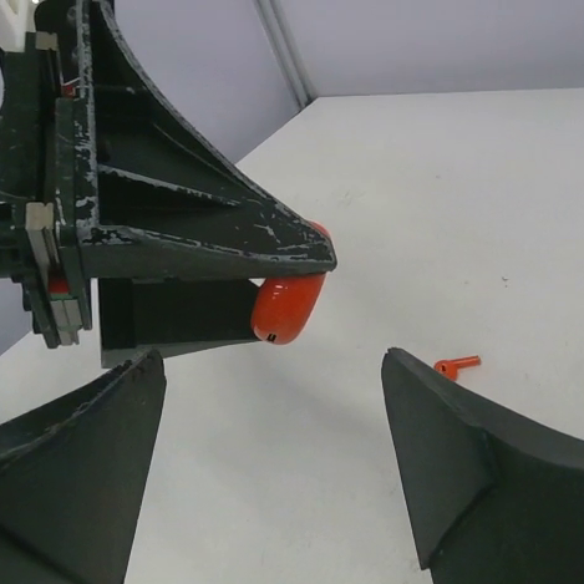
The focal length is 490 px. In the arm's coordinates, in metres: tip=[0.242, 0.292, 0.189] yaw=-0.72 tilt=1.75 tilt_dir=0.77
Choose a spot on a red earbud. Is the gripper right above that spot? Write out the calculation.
Red earbud: pixel (285, 299)
Spot straight below the gripper: (414, 574)
Gap right in the image ~ 0.004 m
Gap up in the image ~ 0.026 m
Image right, in the arm's axes = (cos(yaw), sin(yaw)) = (cos(-0.72), sin(-0.72)) = (0.752, -0.659)
Image up, in the arm's axes = (-sin(yaw), cos(yaw)) = (0.659, 0.752)
Move = gap right * image right + gap up * image up = 0.004 * (0.752, -0.659) + 0.026 * (0.659, 0.752) = (0.020, 0.017) m
New position = tip + move = (0.242, 0.292) + (0.020, 0.017) = (0.262, 0.309) m
Distance to move = sqrt(0.020**2 + 0.017**2) = 0.026 m
Lined up (within 0.02 m)? 0.026 >= 0.02, so no
